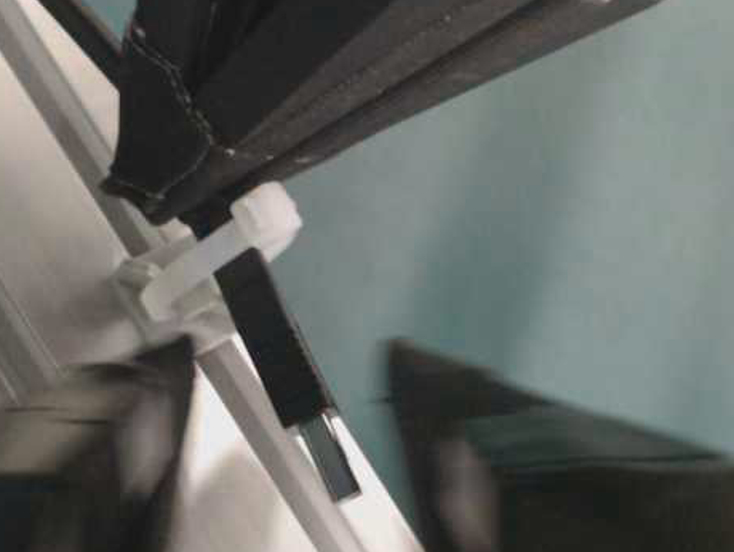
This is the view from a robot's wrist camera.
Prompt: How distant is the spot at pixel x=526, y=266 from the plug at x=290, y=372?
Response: Best guess: 12.5 centimeters.

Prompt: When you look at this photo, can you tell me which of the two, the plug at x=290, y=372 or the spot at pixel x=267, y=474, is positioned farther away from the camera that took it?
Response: It would be the spot at pixel x=267, y=474.

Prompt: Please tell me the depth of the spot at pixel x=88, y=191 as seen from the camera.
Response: 17.7 centimeters, roughly.

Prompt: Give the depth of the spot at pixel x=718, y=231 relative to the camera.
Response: The camera is 29.1 centimeters from the spot at pixel x=718, y=231.

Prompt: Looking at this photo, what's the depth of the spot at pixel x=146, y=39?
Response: Maybe 12.5 centimeters.

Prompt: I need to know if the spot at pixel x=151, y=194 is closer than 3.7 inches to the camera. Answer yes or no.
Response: No.

